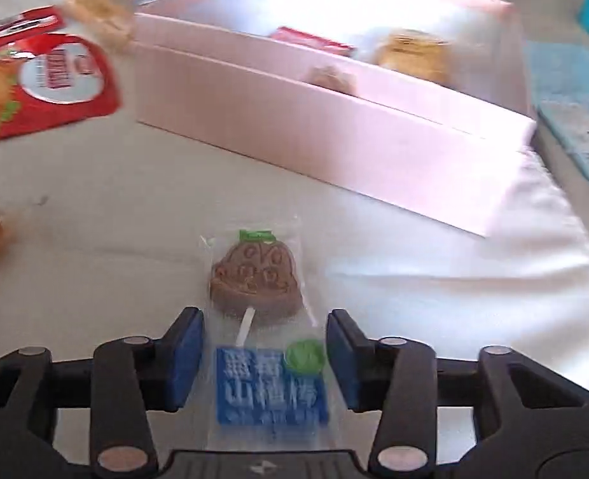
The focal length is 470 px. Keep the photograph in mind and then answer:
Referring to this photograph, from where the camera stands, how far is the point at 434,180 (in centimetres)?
21.0

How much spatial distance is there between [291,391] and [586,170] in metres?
0.447

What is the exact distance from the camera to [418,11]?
1.086ft

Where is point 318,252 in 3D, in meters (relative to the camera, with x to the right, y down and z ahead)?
(0.011, 0.005, 0.204)

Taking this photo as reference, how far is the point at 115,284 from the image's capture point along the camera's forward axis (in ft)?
0.587

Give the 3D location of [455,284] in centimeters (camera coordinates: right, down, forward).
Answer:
(7.0, 2.0, 19.9)

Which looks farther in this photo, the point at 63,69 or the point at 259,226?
the point at 63,69

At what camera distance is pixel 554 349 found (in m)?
0.177

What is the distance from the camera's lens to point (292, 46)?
0.194 m

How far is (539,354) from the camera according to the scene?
6.92 inches

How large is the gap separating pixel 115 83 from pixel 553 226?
270 millimetres

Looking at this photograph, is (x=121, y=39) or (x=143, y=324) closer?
(x=143, y=324)

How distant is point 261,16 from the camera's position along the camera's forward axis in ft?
1.100

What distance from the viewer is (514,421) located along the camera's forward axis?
0.212ft

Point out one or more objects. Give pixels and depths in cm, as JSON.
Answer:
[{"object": "blue label", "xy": [267, 395], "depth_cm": 14.8}]

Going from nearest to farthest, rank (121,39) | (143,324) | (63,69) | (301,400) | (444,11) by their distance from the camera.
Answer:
(301,400) < (143,324) < (63,69) < (121,39) < (444,11)

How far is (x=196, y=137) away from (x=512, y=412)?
0.214 m
